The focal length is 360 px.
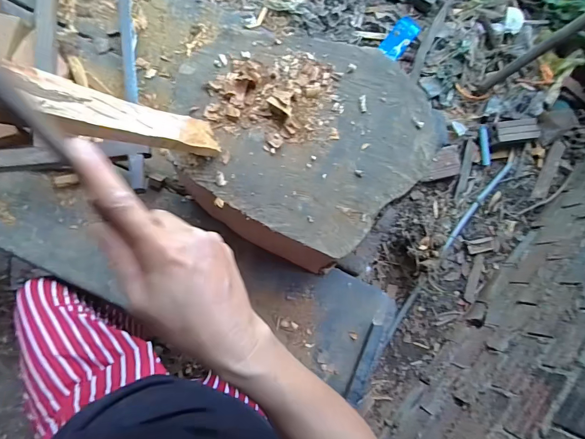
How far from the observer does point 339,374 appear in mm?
681

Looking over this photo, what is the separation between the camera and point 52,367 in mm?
545

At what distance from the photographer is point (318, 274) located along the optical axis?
72.0 centimetres

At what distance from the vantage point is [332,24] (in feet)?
4.738

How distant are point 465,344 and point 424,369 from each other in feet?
0.579

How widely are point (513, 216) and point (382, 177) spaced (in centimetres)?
106.9

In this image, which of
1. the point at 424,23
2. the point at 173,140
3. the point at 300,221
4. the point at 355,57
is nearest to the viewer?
the point at 173,140

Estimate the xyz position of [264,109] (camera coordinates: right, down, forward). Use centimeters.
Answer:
(-4.4, -17.2, 57.1)

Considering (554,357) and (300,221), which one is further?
(554,357)

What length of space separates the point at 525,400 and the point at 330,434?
830 mm

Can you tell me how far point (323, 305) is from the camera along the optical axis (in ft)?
2.342

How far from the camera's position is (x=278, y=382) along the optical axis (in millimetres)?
267

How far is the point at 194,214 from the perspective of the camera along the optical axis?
732mm

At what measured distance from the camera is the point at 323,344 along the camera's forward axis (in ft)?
2.276

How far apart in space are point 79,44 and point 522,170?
4.853 feet

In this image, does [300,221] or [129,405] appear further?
[300,221]

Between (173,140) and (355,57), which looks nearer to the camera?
(173,140)

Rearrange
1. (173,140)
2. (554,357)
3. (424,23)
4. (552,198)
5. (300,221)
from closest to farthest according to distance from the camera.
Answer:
(173,140) → (300,221) → (554,357) → (552,198) → (424,23)

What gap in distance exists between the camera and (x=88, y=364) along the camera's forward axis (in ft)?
1.774

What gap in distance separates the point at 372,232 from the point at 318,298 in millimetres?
180

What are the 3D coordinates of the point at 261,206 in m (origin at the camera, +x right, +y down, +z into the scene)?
(-0.046, -0.019, 0.542)

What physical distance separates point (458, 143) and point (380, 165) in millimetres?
1019

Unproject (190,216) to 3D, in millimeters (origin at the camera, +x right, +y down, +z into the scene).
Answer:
(-202, -6, 723)
